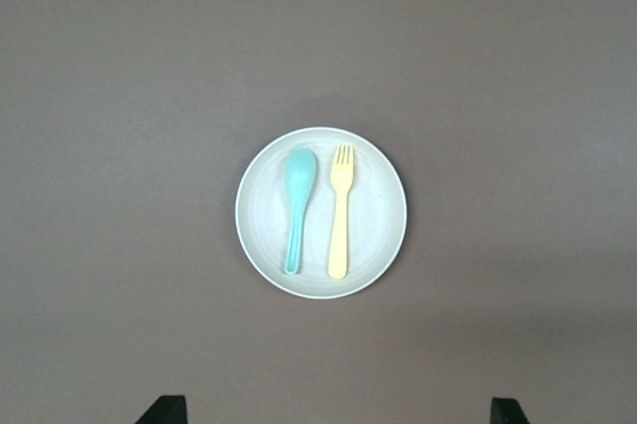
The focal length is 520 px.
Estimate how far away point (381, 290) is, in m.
0.634
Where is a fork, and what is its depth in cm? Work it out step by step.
Position in the image: (343, 164)
Edges: (335, 277), (344, 144)
Span in pixels = √((344 − 335)² + (277 − 144)²) = 133 px
Real span ≈ 15.7 cm
Distance from the camera = focal length × real span ÷ span in pixels = 520 × 15.7 ÷ 133 = 61.4 cm
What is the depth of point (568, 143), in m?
0.615
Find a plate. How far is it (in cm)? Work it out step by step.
Position in the image: (377, 198)
Edges: (321, 127), (321, 298)
Span in pixels = 298 − 127 = 171 px
Real span ≈ 20.2 cm
Distance from the camera = focal length × real span ÷ span in pixels = 520 × 20.2 ÷ 171 = 61.4 cm
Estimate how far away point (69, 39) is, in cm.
60.9
